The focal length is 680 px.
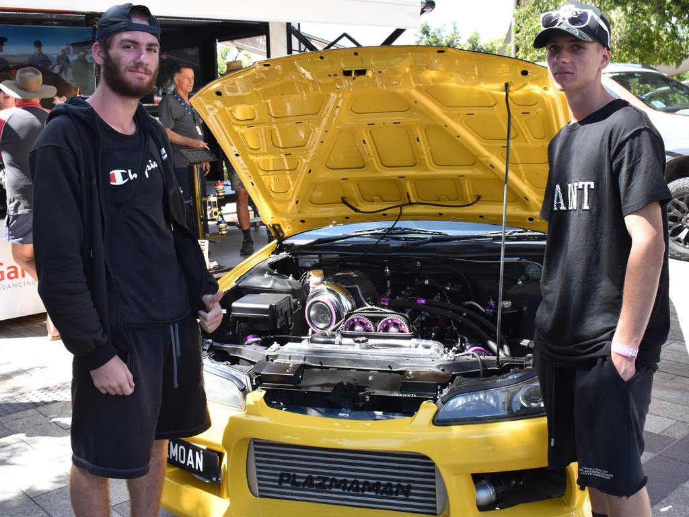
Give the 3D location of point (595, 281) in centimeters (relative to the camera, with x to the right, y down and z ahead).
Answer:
(74, 7, 200)

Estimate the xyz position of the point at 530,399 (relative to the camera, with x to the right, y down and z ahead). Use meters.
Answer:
(0.66, 0.50, 2.41)

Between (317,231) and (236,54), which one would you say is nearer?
(317,231)

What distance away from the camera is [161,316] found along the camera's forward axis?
88.9 inches

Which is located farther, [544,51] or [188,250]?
[544,51]

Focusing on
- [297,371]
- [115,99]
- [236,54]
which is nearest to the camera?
[115,99]

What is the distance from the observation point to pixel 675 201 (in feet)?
23.9

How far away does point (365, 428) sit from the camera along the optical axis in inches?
93.4

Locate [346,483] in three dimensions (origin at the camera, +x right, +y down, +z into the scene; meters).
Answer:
(0.01, 0.80, 2.42)

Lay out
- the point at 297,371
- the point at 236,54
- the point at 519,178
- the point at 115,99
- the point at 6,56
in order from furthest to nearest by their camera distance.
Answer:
1. the point at 236,54
2. the point at 6,56
3. the point at 519,178
4. the point at 297,371
5. the point at 115,99

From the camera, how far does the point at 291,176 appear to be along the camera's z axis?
12.2 feet

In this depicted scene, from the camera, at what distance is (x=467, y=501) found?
2262 millimetres

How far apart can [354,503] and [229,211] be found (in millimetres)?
9223

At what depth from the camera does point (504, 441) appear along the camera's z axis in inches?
89.7

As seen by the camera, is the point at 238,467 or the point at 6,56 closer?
the point at 238,467

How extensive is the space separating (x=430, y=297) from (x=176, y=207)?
1650 millimetres

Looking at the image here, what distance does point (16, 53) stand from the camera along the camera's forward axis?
24.4 ft

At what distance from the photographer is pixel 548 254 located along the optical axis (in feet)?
7.13

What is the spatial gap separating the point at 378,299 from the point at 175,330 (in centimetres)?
140

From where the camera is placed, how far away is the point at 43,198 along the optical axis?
77.0 inches

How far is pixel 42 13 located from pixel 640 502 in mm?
7732

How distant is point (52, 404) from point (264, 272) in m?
1.61

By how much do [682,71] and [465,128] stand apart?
2327 cm
